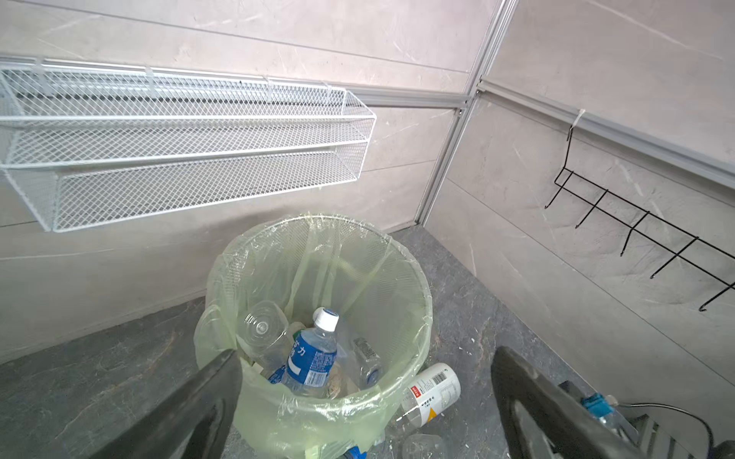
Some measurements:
How far apart are the jaw tips and the white cap at <325, 316>? Round it.
Answer: About 31 cm.
